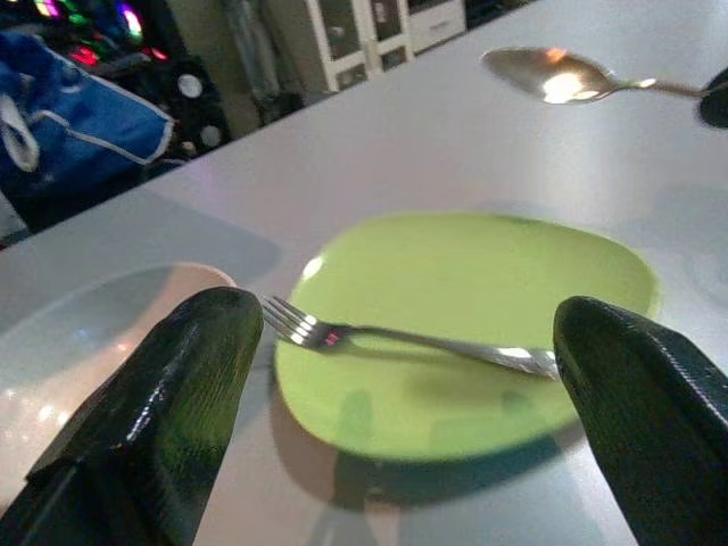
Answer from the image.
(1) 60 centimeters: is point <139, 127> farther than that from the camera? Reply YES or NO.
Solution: YES
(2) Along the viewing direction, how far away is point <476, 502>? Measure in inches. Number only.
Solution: 7.0
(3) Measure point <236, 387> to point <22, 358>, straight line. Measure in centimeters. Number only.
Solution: 23.7
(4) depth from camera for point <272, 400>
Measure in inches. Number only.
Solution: 9.6
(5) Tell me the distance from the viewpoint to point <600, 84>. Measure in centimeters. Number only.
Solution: 24.0
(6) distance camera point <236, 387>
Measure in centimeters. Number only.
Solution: 9.0
